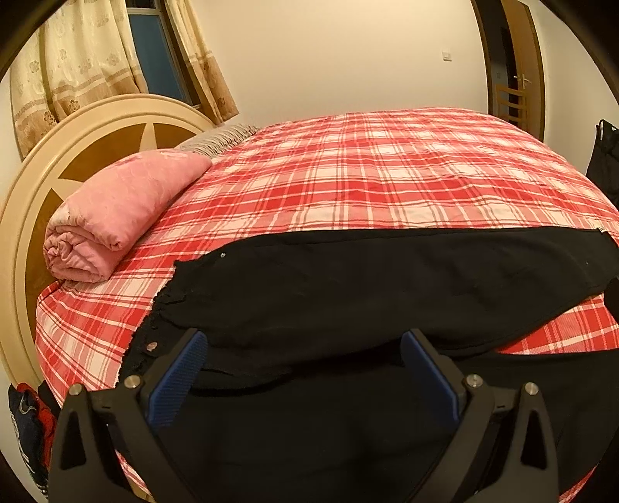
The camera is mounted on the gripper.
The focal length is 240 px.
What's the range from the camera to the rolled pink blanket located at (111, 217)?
37.7 cm
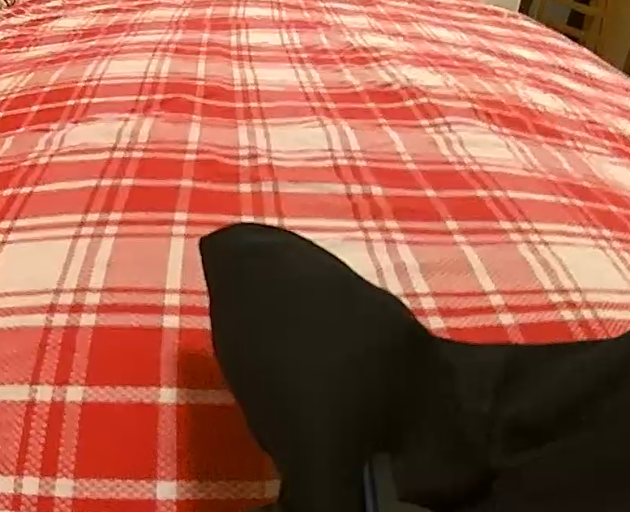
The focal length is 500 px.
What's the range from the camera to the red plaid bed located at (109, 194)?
29.1 cm
